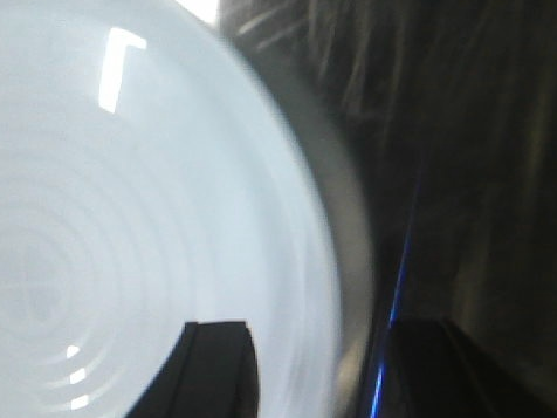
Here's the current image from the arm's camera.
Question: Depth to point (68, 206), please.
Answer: It's roughly 0.179 m from the lens.

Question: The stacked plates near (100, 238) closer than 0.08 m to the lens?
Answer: no

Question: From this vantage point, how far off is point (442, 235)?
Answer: 0.146 m, roughly.

